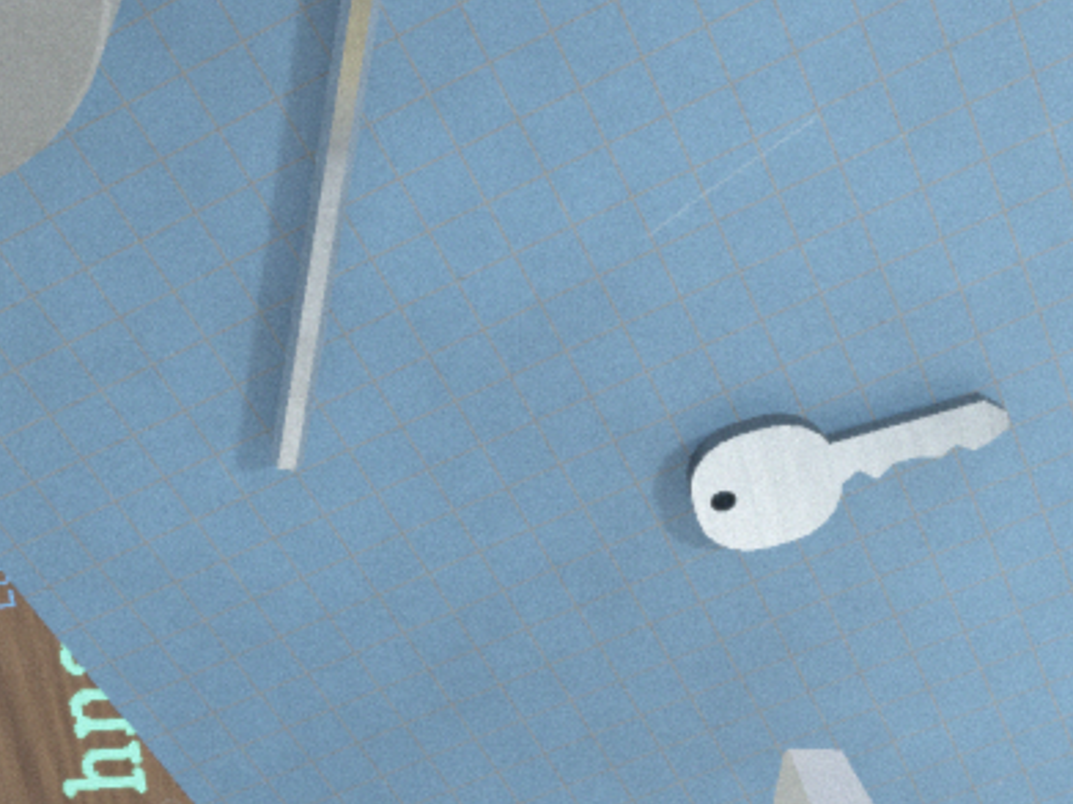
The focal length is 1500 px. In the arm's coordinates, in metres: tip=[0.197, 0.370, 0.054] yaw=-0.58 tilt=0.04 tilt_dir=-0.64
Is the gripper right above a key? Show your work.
Key: pixel (810, 467)
Spot straight below the gripper: (336, 331)
Error right in the picture ≈ 0.071 m
Error up in the picture ≈ -0.022 m
Picture right, in the arm's axes = (cos(yaw), sin(yaw)) = (cos(-0.58), sin(-0.58)) = (0.836, -0.548)
Picture up, in the arm's axes = (-sin(yaw), cos(yaw)) = (0.548, 0.836)
Move = error right × picture right + error up × picture up = 0.071 × (0.836, -0.548) + (-0.022) × (0.548, 0.836) = (0.047, -0.057) m
Goal = tip + move = (0.197, 0.370) + (0.047, -0.057) = (0.244, 0.313) m
Distance to move = √(0.047² + (-0.057)²) = 0.074 m
Lined up (within 0.02 m)? 0.074 ≥ 0.02, so no
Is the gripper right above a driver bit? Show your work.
Driver bit: pixel (333, 166)
Spot straight below the gripper: (336, 331)
Error right in the picture ≈ 0.000 m
Error up in the picture ≈ 0.027 m
Picture right, in the arm's axes = (cos(yaw), sin(yaw)) = (cos(-0.58), sin(-0.58)) = (0.836, -0.548)
Picture up, in the arm's axes = (-sin(yaw), cos(yaw)) = (0.548, 0.836)
Move = error right × picture right + error up × picture up = 0.000 × (0.836, -0.548) + 0.027 × (0.548, 0.836) = (0.015, 0.023) m
Goal = tip + move = (0.197, 0.370) + (0.015, 0.023) = (0.212, 0.393) m
Distance to move = √(0.015² + 0.023²) = 0.027 m
Lined up (within 0.02 m)? 0.027 ≥ 0.02, so no
